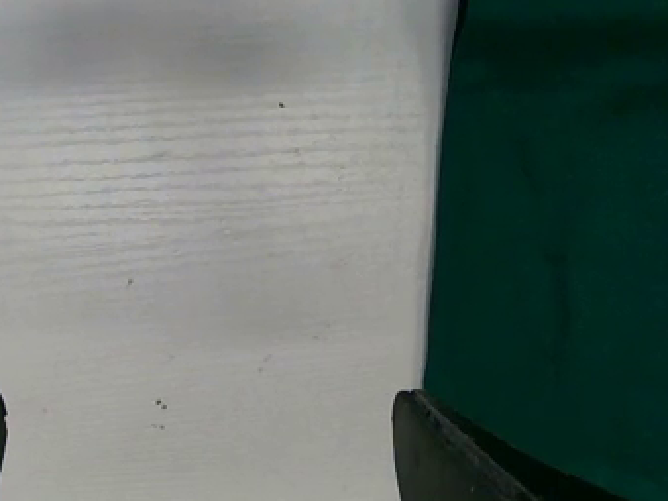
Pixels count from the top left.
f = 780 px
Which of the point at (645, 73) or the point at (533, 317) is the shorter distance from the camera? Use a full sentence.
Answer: Between the point at (645, 73) and the point at (533, 317), the one closer to the camera is the point at (645, 73).
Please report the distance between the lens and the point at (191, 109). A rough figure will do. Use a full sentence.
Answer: From the lens, the point at (191, 109) is about 0.23 m away.
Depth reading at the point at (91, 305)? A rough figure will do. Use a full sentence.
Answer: The distance between the lens and the point at (91, 305) is 0.25 m.
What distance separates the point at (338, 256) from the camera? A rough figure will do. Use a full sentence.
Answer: From where the picture was taken, the point at (338, 256) is about 0.26 m away.
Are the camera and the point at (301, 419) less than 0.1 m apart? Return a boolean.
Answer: False
